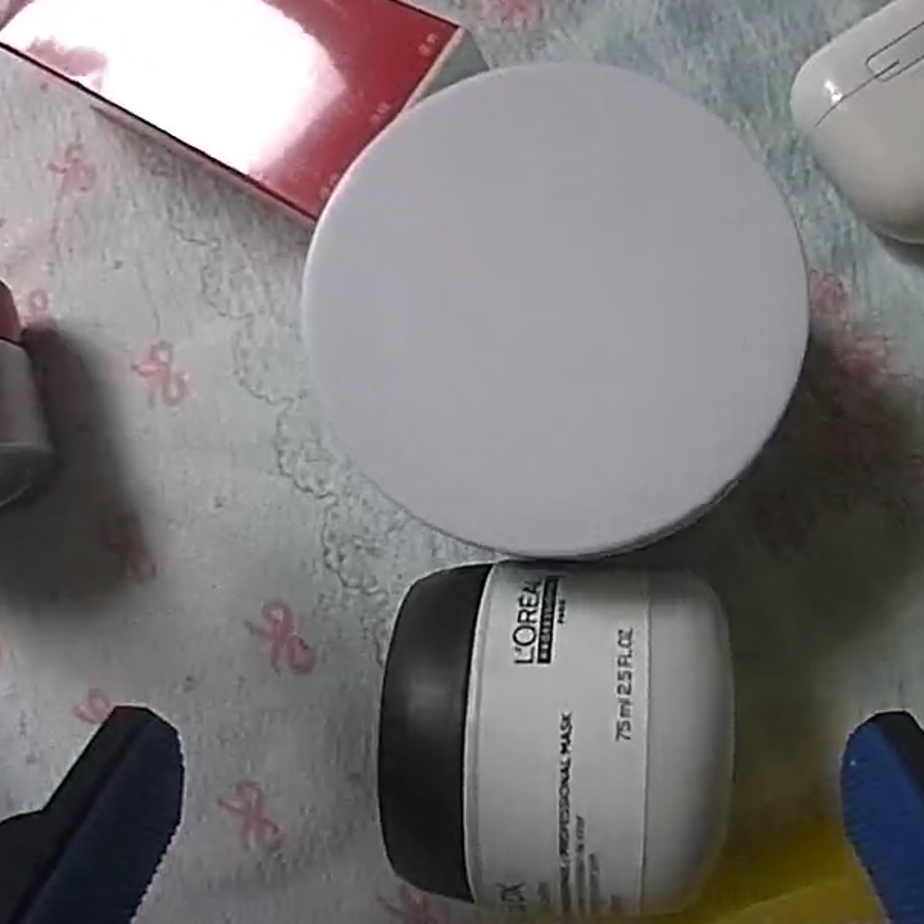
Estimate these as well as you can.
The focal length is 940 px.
If this photo were printed on thin paper and viewed from the back against a light, which side would the red carton at (271, 66) be on, right or left?
[1] right [2] left
Answer:
1
If a curtain were drawn across the photo starting from the right edge, would the red carton at (271, 66) be hidden before the centre is?
[1] no [2] yes
Answer:
1
